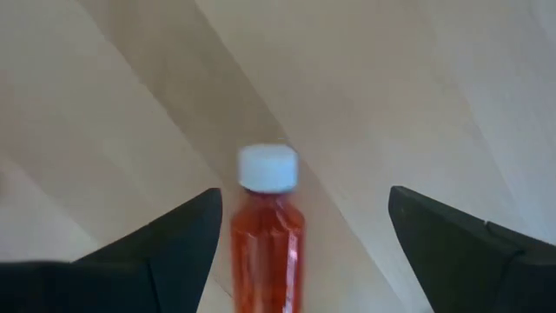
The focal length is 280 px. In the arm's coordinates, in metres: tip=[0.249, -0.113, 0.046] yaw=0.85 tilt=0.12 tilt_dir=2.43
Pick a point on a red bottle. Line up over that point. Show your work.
Red bottle: pixel (267, 234)
Going straight down, the gripper lands at: (296, 169)
Error right in the image ~ -0.015 m
Error up in the image ~ -0.025 m
Image right, in the arm's axes = (cos(yaw), sin(yaw)) = (cos(0.85), sin(0.85)) = (0.660, 0.751)
Image up, in the arm's axes = (-sin(yaw), cos(yaw)) = (-0.751, 0.660)
Move = error right * image right + error up * image up = -0.015 * (0.660, 0.751) + (-0.025) * (-0.751, 0.660) = (0.009, -0.028) m
Target = tip + move = (0.249, -0.113) + (0.009, -0.028) = (0.258, -0.141) m
Distance to move = sqrt(0.009**2 + (-0.028)**2) = 0.029 m
Lined up before moving (within 0.02 m)? 0.029 >= 0.02, so no
